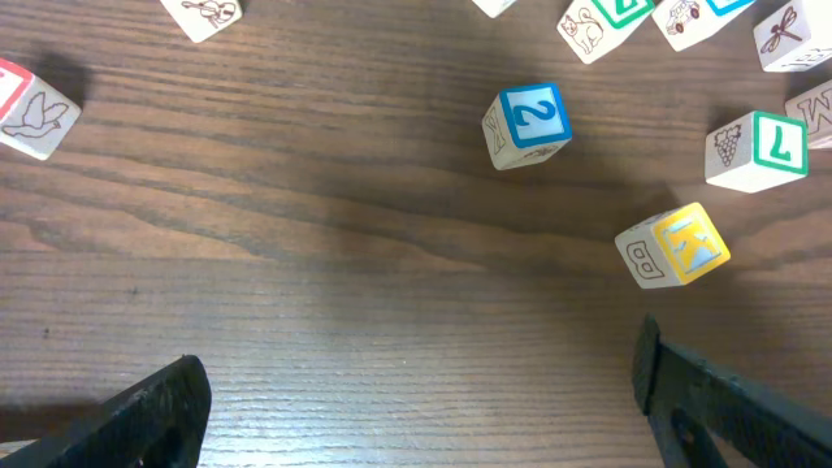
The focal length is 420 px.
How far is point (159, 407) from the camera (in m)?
0.077
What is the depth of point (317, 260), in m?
0.201
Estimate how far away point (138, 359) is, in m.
0.183
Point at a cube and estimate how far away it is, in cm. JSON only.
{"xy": [755, 148], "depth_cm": 20.7}
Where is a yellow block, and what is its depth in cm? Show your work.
Location: (694, 248)
Edges: (673, 214), (708, 272)
Span in pixels = √((708 - 673)² + (272 - 214)²) = 68 px
Real span ≈ 3.0 cm
Distance from the camera = focal length × real span / span in pixels = 420 × 3.0 / 68 = 18.5 cm
